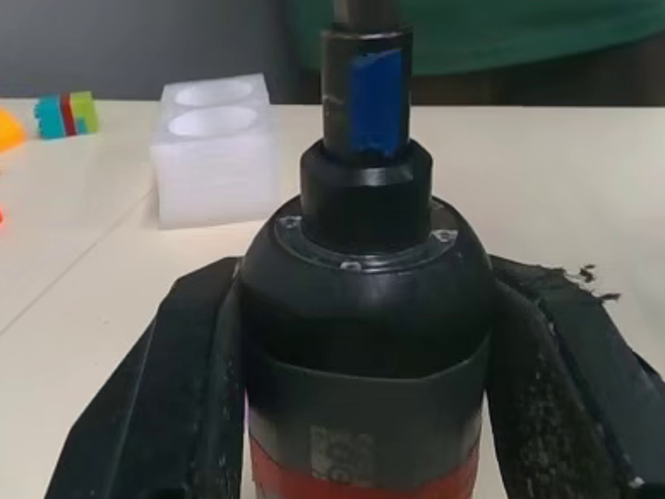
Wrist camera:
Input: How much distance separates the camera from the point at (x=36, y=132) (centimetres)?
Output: It's 63.8 centimetres away.
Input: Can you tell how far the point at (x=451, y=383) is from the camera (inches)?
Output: I'd estimate 3.2 inches.
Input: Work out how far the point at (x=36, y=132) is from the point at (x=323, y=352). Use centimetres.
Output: Looks like 63.7 centimetres.
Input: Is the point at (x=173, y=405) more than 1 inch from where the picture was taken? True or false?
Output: True.
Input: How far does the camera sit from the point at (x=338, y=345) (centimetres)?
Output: I'd estimate 7.8 centimetres.
